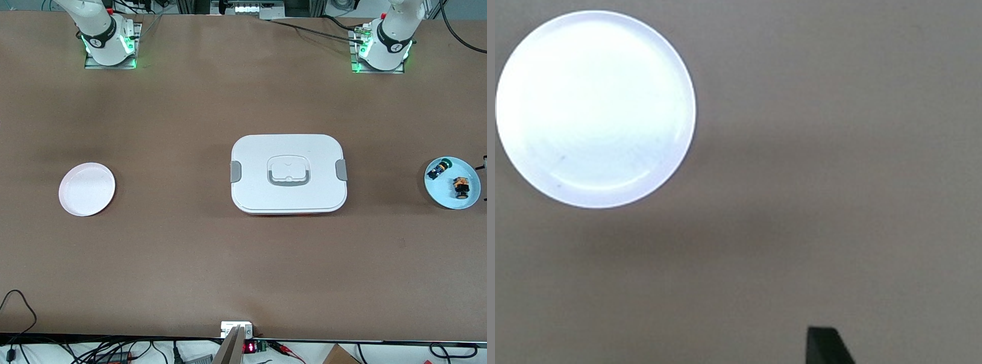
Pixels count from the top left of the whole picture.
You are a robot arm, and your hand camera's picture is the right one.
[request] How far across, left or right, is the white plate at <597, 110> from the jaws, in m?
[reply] 0.062 m left
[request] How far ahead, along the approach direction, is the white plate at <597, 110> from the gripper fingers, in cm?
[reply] 40.3 cm
